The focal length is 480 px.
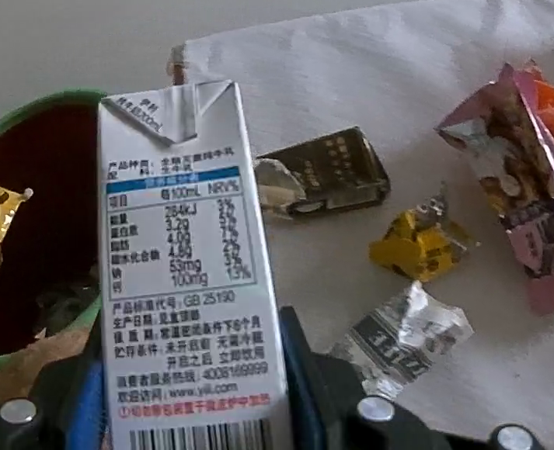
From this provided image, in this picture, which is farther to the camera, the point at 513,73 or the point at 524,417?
the point at 513,73

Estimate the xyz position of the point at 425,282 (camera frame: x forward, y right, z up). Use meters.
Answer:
(0.283, 0.092, -0.036)

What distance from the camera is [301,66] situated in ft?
1.251

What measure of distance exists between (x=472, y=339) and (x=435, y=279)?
44 mm

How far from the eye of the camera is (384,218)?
1.009 feet

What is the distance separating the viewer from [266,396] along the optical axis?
0.301 feet

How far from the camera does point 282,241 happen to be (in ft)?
1.006

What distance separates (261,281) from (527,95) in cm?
24.8

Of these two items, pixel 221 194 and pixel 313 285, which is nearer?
pixel 221 194

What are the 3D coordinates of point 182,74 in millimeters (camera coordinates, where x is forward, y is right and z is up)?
(391, -79, 129)

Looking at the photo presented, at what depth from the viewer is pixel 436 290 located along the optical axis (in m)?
0.280

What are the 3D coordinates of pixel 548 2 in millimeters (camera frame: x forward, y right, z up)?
(394, 290, 218)

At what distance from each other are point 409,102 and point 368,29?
9.3cm

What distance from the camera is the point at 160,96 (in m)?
0.114

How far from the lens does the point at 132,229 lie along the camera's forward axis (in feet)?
0.333

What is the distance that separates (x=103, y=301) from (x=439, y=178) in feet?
0.890

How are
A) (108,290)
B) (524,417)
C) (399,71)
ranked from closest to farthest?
(108,290), (524,417), (399,71)

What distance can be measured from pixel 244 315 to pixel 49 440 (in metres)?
0.046

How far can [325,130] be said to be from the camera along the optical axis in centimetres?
34.7

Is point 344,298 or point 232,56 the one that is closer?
point 344,298

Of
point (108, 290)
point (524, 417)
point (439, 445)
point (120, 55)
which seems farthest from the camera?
point (120, 55)

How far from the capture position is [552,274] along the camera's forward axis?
0.265 metres

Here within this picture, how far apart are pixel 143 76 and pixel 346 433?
0.572 m
